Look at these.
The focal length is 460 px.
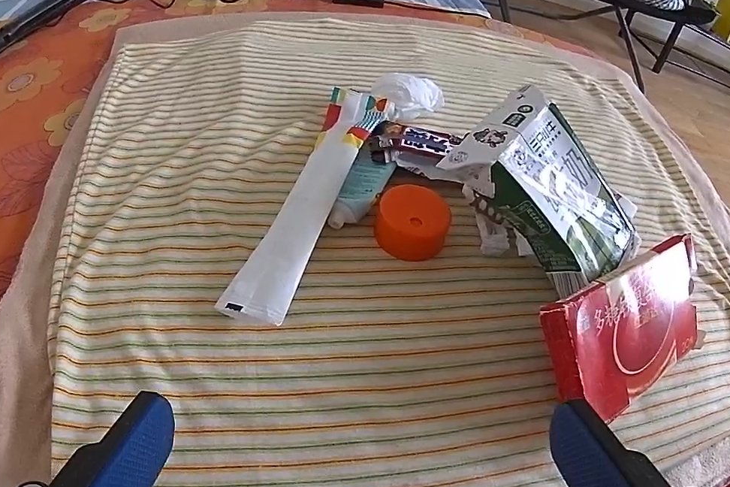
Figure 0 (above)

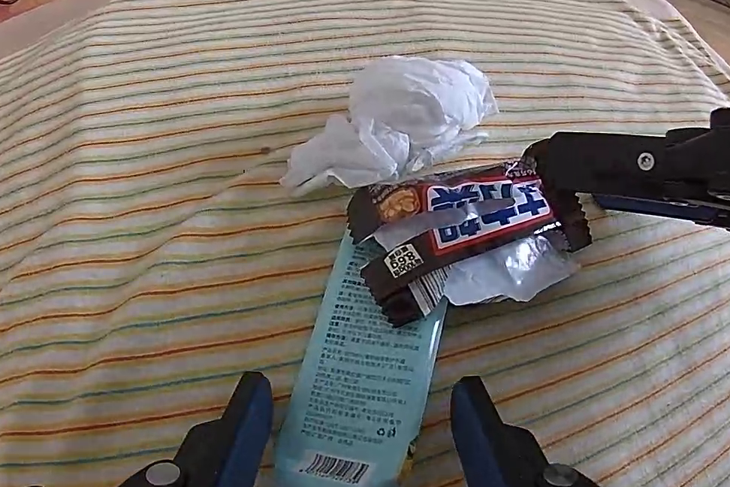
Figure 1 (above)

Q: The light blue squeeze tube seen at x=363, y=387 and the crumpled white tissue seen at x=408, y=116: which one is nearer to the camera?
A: The light blue squeeze tube
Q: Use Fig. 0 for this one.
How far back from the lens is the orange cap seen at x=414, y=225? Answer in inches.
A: 10.9 inches
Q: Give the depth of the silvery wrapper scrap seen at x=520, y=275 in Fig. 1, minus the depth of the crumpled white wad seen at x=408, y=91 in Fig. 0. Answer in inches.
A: -8.1 inches
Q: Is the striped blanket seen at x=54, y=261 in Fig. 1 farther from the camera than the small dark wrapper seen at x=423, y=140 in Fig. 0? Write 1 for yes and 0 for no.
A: 0
